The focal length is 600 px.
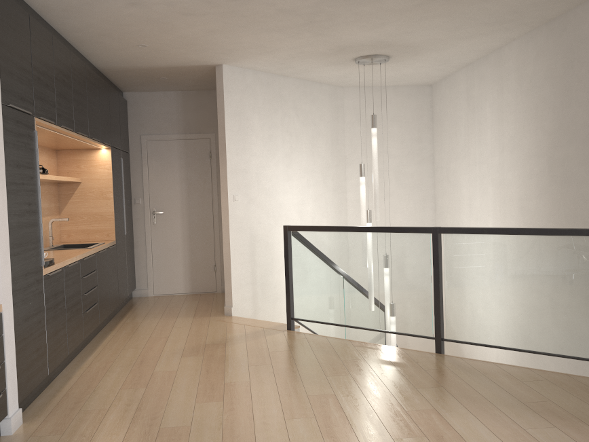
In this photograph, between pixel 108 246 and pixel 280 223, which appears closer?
pixel 108 246

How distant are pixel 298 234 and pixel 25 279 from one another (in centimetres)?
257

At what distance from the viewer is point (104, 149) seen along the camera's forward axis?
6.64 meters

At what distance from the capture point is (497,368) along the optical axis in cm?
436

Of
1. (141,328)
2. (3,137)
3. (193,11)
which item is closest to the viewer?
(3,137)

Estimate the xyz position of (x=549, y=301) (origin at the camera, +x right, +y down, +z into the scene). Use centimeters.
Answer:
(178, 56, 426)

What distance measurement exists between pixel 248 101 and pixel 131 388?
11.8ft

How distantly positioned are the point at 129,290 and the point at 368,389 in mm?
4326

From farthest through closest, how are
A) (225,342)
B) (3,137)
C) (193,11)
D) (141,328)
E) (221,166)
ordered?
(221,166) > (141,328) > (225,342) > (193,11) > (3,137)

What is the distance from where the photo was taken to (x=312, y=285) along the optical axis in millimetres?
5575

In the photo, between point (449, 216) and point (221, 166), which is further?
point (449, 216)

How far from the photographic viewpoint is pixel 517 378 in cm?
412

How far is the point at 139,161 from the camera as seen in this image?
789 cm

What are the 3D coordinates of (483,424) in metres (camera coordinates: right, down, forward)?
(1.04, 1.12, 3.35)

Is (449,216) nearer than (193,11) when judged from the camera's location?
No

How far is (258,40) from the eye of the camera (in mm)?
5430

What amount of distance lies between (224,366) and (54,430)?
1.44m

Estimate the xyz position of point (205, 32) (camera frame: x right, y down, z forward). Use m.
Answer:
(-0.76, -1.60, 5.10)

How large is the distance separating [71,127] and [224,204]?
6.38 feet

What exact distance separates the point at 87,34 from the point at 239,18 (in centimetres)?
134

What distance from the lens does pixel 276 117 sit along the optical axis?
7.05 metres

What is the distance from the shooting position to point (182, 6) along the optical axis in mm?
4360

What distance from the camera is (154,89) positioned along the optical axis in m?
7.69
